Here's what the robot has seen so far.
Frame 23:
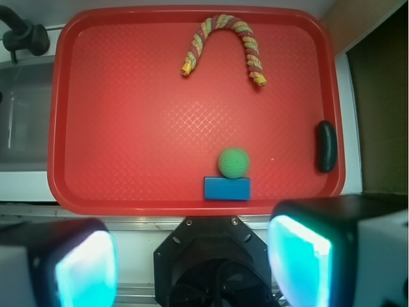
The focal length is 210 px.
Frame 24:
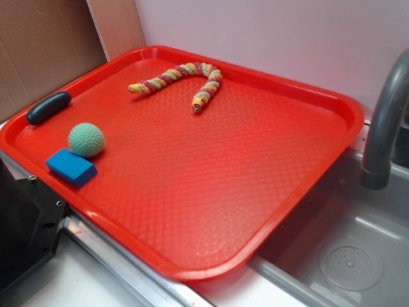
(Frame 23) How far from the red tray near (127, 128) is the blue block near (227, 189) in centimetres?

about 16.3 centimeters

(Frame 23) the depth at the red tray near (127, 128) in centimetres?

about 30.0 centimeters

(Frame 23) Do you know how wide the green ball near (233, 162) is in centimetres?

about 4.2 centimeters

